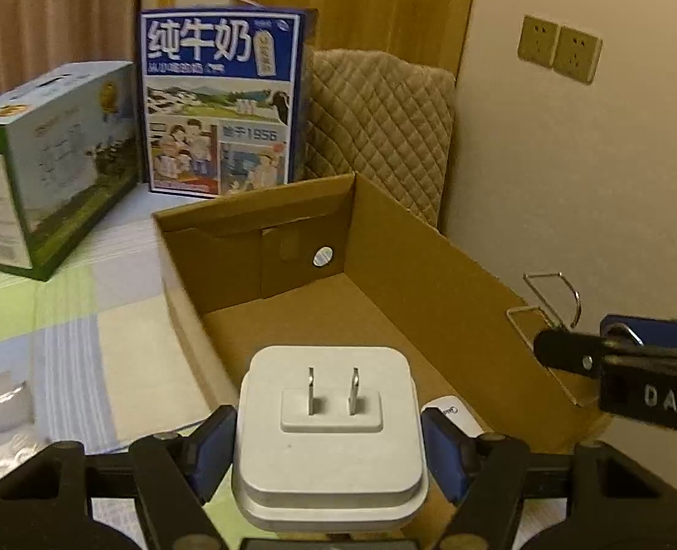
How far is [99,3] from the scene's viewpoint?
106.6 centimetres

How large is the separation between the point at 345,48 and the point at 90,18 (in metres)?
0.928

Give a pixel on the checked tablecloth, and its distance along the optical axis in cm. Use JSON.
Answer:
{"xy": [56, 332], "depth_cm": 40.3}

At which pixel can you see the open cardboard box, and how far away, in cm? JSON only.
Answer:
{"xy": [405, 258], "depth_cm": 42.4}

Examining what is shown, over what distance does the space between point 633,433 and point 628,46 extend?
26.92 inches

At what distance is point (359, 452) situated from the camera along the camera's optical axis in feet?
0.384

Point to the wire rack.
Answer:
[552, 301]

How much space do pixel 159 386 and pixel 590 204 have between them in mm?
726

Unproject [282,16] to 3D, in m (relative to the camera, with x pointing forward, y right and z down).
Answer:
(0.476, -0.064, -0.307)

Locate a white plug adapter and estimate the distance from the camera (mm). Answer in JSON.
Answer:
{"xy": [331, 442], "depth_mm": 120}

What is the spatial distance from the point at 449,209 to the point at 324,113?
43.4 centimetres

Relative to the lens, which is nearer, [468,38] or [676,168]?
[676,168]

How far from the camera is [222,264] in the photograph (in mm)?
423

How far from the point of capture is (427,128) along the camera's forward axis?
82.2 centimetres

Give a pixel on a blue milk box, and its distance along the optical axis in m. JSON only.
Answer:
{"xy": [221, 105], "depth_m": 0.553}

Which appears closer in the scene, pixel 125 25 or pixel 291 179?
pixel 291 179

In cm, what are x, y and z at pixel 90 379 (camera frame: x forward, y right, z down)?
(36.5, -22.6, 9.2)

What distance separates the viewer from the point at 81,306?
0.437 m

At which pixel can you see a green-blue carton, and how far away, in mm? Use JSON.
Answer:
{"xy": [43, 166], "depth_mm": 422}

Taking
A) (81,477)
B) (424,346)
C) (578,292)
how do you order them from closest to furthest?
(81,477), (424,346), (578,292)

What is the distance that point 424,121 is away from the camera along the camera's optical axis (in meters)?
0.810

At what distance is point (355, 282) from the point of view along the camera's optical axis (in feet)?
1.684

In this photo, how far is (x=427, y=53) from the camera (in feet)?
2.647
